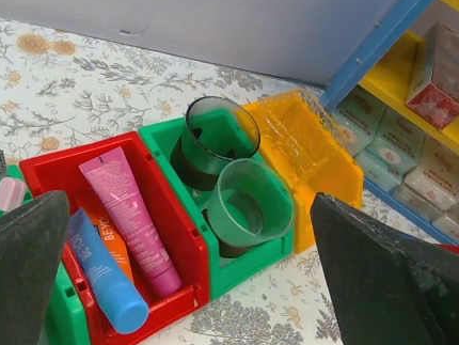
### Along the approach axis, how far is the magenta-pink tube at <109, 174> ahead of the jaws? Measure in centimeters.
16.0 centimeters in the pointing direction.

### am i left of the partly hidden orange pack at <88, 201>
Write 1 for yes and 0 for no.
0

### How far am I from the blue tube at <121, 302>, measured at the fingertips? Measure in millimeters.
183 millimeters away.

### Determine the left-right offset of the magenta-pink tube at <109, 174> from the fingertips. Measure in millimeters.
Around 82 millimeters left.

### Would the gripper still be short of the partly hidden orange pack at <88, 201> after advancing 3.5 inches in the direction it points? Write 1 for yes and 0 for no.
1

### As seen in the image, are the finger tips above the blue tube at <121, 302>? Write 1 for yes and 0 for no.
1.

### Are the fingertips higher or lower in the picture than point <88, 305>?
In the picture, the fingertips appear higher than point <88, 305>.

